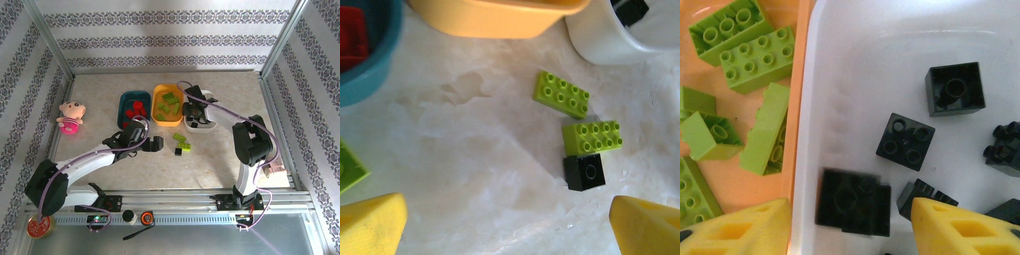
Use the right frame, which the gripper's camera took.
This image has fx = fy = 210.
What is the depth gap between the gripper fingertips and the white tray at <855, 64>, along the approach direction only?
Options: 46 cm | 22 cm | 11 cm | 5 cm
11 cm
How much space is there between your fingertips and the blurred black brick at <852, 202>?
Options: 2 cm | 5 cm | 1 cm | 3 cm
5 cm
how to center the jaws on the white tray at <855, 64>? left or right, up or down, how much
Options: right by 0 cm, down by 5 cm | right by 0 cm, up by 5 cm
right by 0 cm, up by 5 cm
